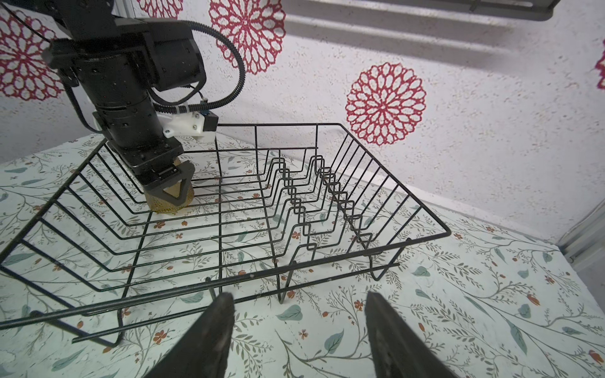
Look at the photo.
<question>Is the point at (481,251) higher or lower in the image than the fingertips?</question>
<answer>higher</answer>
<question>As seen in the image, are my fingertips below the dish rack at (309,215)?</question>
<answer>yes</answer>
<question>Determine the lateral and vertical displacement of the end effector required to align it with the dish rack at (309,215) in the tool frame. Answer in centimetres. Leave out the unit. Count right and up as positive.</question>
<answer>(1.7, -15.3)</answer>
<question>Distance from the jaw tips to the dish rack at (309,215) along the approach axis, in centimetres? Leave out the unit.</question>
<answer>29.1</answer>
